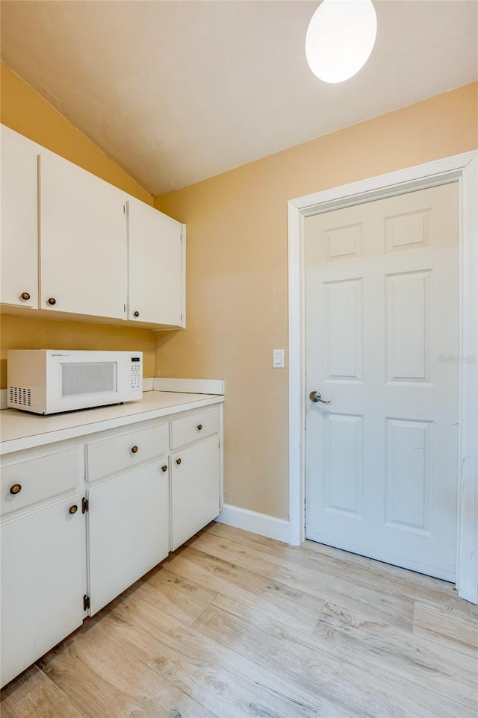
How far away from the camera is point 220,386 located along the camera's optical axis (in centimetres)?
206

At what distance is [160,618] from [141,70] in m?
2.55

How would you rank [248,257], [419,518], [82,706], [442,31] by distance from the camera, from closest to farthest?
1. [82,706]
2. [442,31]
3. [419,518]
4. [248,257]

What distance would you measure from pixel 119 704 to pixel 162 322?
5.66 feet

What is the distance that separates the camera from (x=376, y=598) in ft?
4.68

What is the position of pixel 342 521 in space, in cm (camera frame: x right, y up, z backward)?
(60, -95, -177)

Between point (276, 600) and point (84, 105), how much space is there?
2.74 metres

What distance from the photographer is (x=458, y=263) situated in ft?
4.74

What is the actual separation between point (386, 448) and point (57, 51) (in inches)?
100

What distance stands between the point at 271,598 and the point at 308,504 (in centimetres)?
56

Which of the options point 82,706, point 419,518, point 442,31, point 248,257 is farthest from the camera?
point 248,257

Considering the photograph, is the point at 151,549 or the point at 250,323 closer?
the point at 151,549

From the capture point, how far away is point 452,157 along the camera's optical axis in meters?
1.39

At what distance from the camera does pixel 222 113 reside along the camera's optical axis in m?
1.67

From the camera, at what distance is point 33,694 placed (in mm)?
1033

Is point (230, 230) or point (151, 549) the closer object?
point (151, 549)

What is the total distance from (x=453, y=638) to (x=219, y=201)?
8.36ft

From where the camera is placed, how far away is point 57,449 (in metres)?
1.13

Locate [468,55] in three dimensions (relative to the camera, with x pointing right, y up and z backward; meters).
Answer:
(0.98, 1.29, -1.29)

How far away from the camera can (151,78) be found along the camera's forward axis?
1.52 meters

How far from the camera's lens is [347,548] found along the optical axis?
1763mm

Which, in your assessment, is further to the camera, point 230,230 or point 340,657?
point 230,230

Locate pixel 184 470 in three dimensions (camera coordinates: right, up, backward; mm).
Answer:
(-311, -633, -1725)
